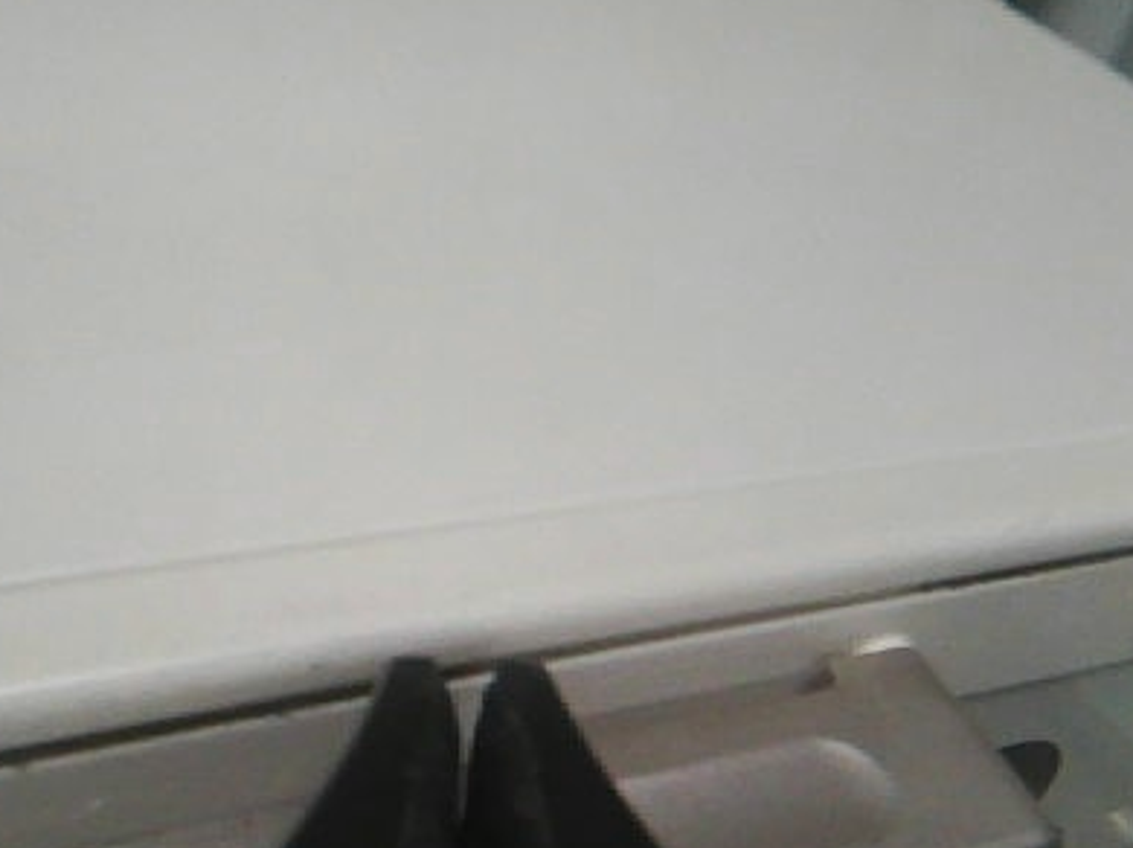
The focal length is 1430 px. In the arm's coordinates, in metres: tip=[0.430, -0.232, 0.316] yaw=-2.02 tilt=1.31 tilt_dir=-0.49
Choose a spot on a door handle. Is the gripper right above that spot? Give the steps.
Door handle: at (791, 826)
Going straight down, the gripper lands at: (461, 782)
Gap right in the picture ≈ 0.034 m
Gap up in the picture ≈ 0.010 m, ignoring height (the point only appears below the landing spot because of the viewpoint)
Picture right, in the arm's axes = (cos(yaw), sin(yaw)) = (cos(-2.02), sin(-2.02)) = (-0.434, -0.901)
Picture up, in the arm's axes = (-sin(yaw), cos(yaw)) = (0.901, -0.434)
Move = gap right · picture right + gap up · picture up = 0.034 · (-0.434, -0.901) + 0.010 · (0.901, -0.434) = (-0.006, -0.035) m
New position = tip + move = (0.430, -0.232) + (-0.006, -0.035) = (0.424, -0.267) m
Distance to move = √((-0.006)² + (-0.035)²) = 0.036 m
Lined up (within 0.02 m)? 0.036 ≥ 0.02, so no
